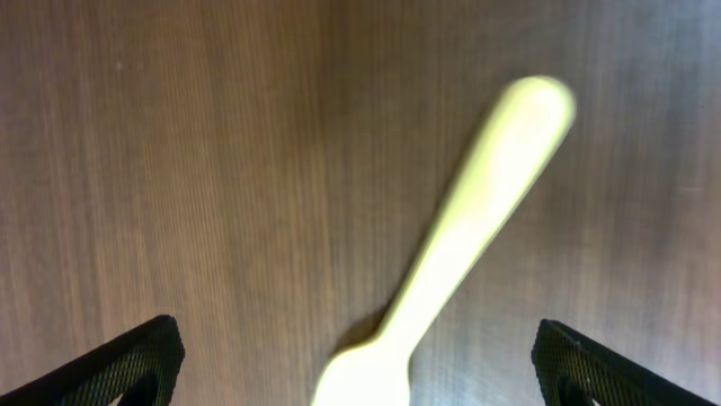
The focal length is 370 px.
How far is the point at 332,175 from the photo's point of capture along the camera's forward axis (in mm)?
148

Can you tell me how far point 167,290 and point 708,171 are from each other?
220mm

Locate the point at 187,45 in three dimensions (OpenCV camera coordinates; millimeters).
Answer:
(-76, -70, 164)

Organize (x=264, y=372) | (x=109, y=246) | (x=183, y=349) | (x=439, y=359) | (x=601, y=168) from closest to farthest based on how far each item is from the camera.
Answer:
(x=183, y=349) → (x=601, y=168) → (x=439, y=359) → (x=264, y=372) → (x=109, y=246)

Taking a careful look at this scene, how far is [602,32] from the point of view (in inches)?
4.54

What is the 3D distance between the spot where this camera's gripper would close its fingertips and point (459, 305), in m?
0.058

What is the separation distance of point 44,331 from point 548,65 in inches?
11.47

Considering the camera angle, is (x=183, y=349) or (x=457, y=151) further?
(x=457, y=151)

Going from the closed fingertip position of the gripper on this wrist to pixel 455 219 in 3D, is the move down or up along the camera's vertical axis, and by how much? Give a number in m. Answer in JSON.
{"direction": "up", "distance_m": 0.028}

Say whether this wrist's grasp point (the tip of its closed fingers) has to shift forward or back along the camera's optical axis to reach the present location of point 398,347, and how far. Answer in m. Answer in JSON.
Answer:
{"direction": "forward", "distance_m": 0.052}

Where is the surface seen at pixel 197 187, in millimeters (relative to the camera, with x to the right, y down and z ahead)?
(-74, -6, 169)

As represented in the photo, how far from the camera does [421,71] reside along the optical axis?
5.26 inches

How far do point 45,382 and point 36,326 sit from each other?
0.698 ft

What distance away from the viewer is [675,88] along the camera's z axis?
111mm

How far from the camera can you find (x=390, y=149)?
140 mm

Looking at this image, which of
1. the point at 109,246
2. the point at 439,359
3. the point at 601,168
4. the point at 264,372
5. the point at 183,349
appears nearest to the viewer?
the point at 183,349

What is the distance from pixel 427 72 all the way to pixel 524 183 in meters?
0.052

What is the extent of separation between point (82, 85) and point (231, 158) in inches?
3.82

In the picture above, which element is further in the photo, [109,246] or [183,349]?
[109,246]

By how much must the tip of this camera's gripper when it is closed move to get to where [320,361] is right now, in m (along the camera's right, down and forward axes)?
(-0.016, 0.035, 0.064)

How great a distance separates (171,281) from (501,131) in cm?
16.4

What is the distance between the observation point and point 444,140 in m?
0.134

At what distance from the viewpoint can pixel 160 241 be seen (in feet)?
0.589

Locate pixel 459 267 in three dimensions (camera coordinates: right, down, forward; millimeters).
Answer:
(38, 25, 136)

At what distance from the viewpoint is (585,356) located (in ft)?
0.243

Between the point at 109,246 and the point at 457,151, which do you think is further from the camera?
the point at 109,246

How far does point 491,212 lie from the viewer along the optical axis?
131 mm
